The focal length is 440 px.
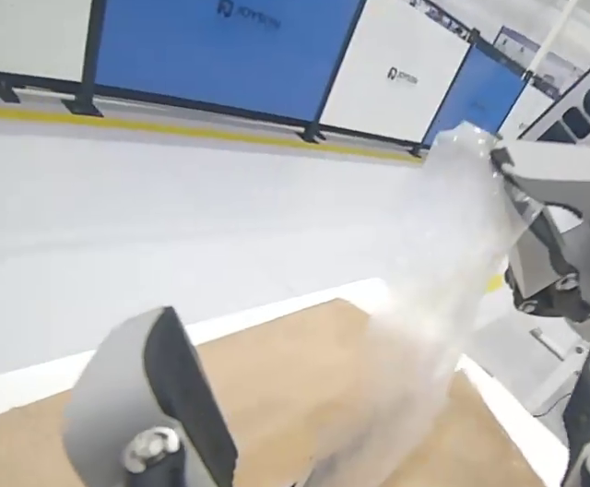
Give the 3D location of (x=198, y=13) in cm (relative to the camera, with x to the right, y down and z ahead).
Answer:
(-44.1, -107.5, 240.6)

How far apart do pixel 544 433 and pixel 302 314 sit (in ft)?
1.570

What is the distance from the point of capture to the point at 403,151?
4175mm

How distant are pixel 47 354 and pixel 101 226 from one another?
2.011 feet

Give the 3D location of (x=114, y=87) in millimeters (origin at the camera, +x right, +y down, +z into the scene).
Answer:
(-831, -718, 2404)

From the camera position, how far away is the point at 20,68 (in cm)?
213.1

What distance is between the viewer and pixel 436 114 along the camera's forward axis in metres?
4.082

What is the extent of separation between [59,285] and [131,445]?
1.484m

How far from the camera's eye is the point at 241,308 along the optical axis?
1617mm

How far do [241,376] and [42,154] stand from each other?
1.963 metres

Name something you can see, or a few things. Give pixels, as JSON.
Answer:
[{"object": "clear tape", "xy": [421, 341]}]

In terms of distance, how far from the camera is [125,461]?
80 millimetres

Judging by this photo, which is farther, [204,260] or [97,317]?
[204,260]

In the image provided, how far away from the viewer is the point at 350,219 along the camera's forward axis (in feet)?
8.433

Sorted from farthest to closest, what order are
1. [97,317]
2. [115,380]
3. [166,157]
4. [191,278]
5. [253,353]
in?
[166,157] > [191,278] > [97,317] > [253,353] > [115,380]

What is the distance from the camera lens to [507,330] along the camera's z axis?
2.188m

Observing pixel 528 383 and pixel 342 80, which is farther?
pixel 342 80

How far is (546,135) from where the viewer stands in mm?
237
